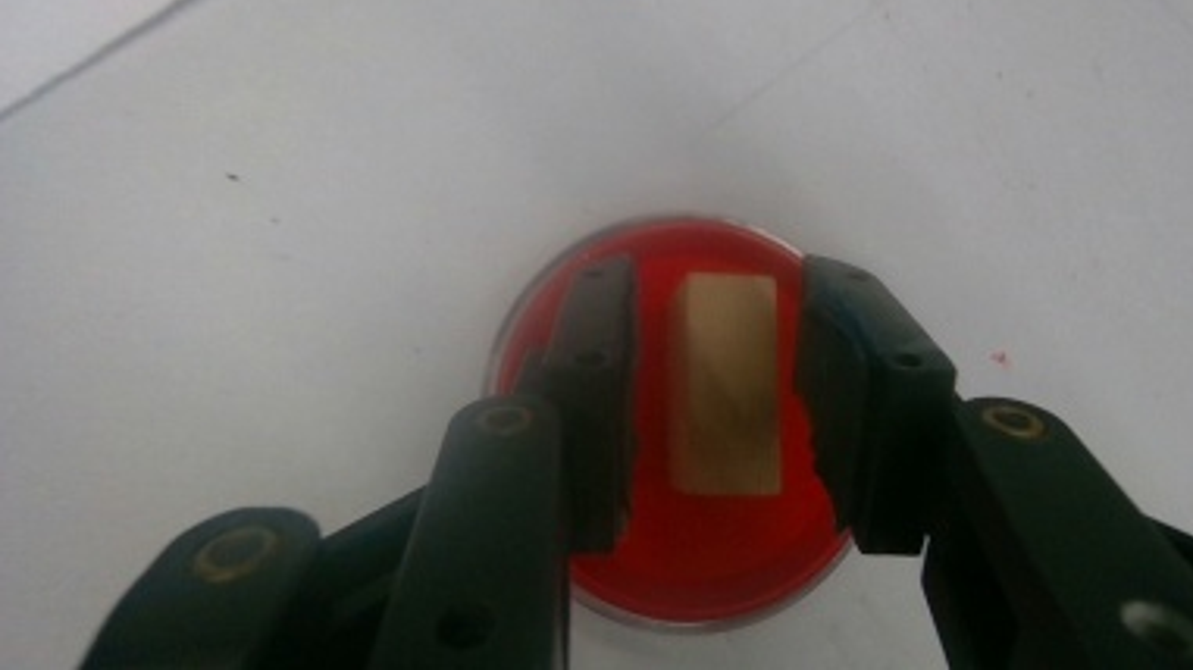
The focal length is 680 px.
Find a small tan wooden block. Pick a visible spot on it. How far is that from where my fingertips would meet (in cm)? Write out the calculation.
Where the fingertips would meet: at (716, 346), depth ≈ 11.2 cm
Small tan wooden block: at (721, 317), depth ≈ 9.8 cm
Forward = object depth - fingertip depth = 9.8 - 11.2 = -1.4 cm
Right of the fingertips ≈ 0.0 cm
Down from the fingertips ≈ -0.5 cm
Distance = √(forward² + right² + down²) = √((-1.4)² + 0.0² + (-0.5)²) = 1.5 cm
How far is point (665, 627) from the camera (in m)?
0.121
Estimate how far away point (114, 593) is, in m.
0.122
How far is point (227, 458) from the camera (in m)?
0.128
